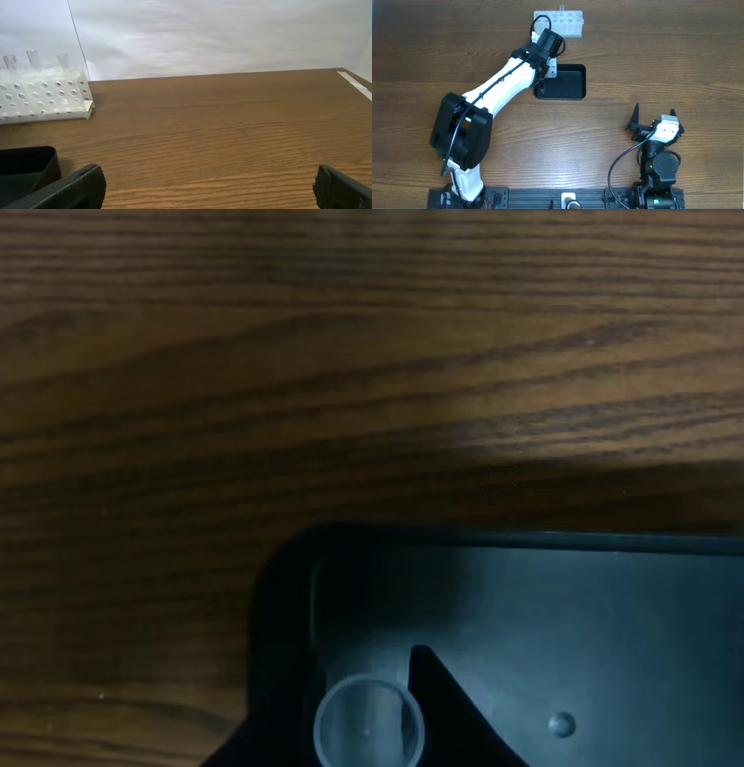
Measure how far the rack at column 40, row 96 is from the gripper's fingertips.
1) 17.3 in 2) 6.8 in 3) 4.3 in 4) 10.8 in
1
